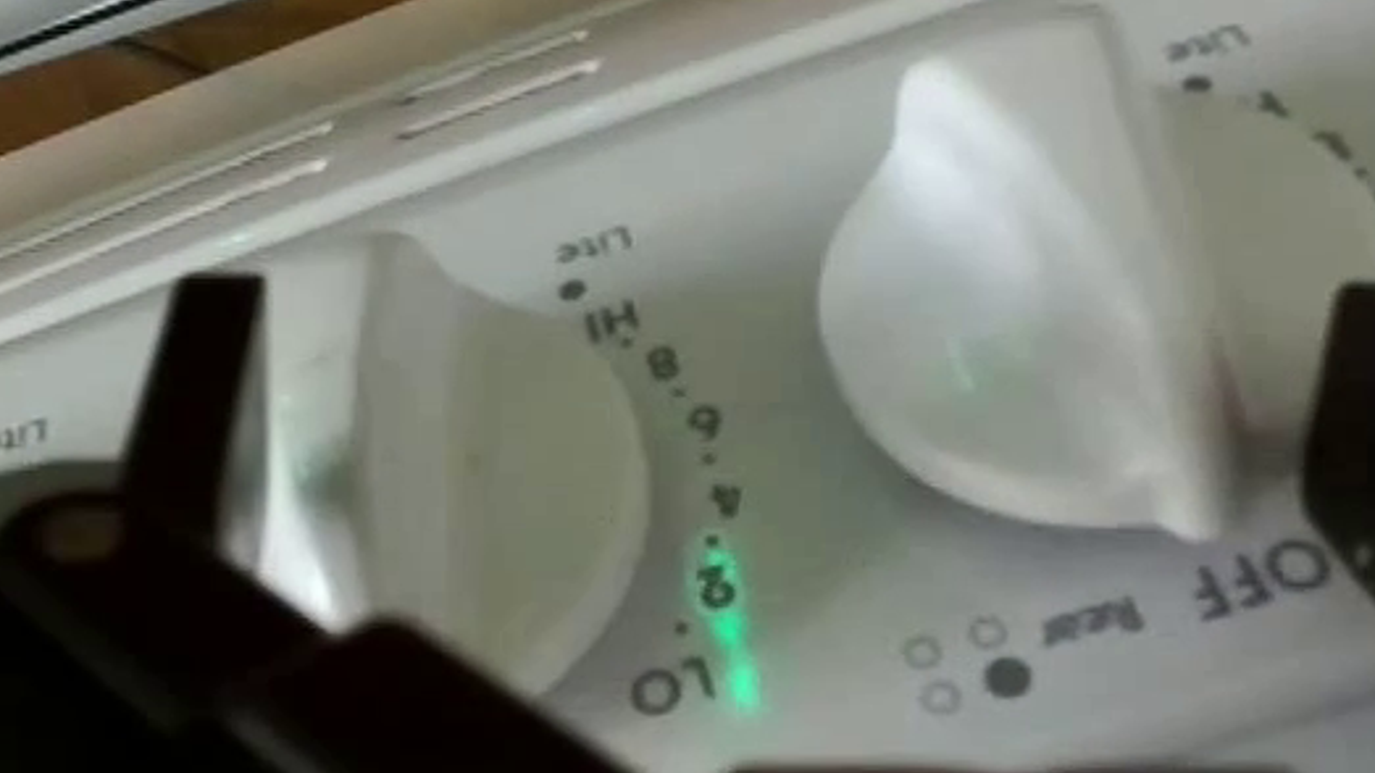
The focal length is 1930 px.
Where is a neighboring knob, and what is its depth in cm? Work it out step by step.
Pixel: (1105, 237)
Edge pixels: (880, 168), (1303, 423)
Apparent size = sqrt((1303 - 880)^2 + (423 - 168)^2) = 494 px
True size: about 4.4 cm
Depth = focal length * true size / apparent size = 1930 * 4.4 / 494 = 17.2 cm
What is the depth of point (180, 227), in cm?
28.3
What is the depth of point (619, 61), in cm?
28.2
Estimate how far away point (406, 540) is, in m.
0.167
